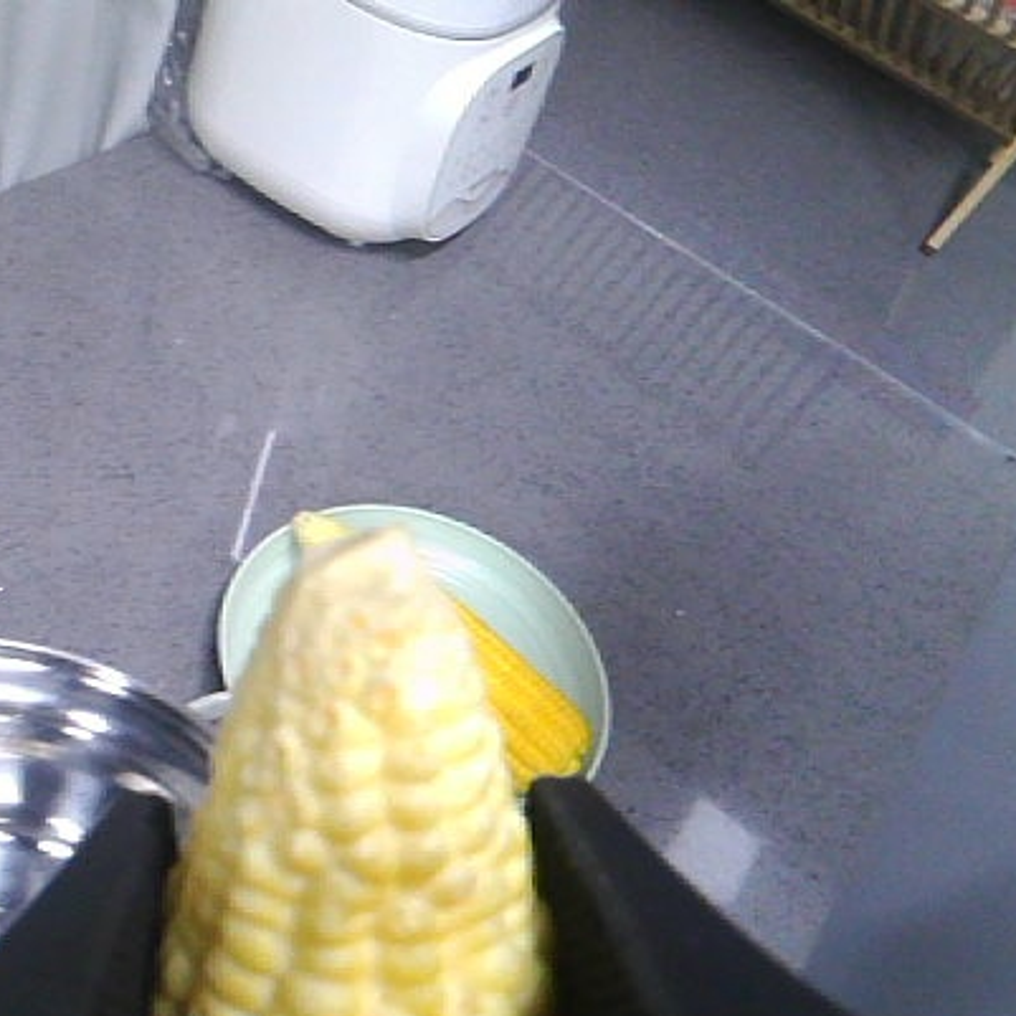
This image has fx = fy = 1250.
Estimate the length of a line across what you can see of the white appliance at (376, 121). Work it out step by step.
True size ≈ 23.1 cm
Edges: (191, 121), (533, 121)
Apparent size = 533 − 191 = 342 px
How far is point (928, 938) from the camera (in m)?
1.139
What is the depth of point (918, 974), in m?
1.165
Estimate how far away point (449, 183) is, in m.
0.802
